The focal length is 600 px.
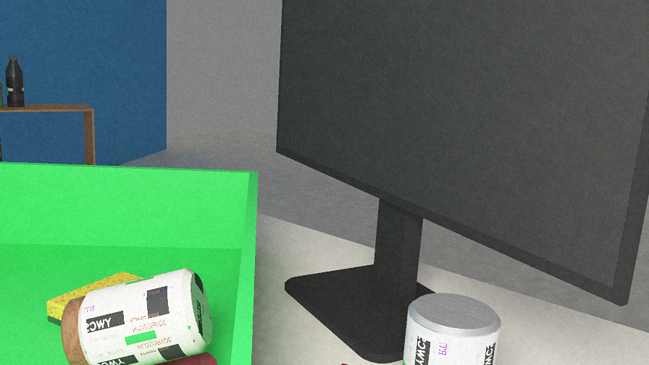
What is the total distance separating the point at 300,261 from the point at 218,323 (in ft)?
0.739

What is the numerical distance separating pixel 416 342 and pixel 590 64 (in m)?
0.251

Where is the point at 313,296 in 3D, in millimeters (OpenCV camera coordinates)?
(-14, 139, 737)

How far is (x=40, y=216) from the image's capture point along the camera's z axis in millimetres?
862

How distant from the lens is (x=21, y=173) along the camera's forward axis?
2.772 feet

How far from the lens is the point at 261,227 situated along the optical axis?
1.020 metres

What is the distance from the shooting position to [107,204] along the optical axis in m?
0.867

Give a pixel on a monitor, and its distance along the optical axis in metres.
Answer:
(469, 140), 0.575 metres

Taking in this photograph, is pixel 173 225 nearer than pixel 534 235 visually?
No

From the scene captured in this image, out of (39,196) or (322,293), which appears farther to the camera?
(39,196)

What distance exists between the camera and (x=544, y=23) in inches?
19.35

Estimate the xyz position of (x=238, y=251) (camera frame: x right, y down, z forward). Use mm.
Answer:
(-127, 102, 891)

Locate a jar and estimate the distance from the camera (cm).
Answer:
(138, 321), 50.5 cm

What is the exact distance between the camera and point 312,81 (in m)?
0.835

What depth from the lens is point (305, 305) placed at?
0.720 meters

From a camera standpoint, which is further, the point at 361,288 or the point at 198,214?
the point at 198,214

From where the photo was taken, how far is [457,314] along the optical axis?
1.577 feet

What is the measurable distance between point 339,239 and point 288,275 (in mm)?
179

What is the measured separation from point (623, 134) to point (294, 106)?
52.5 centimetres
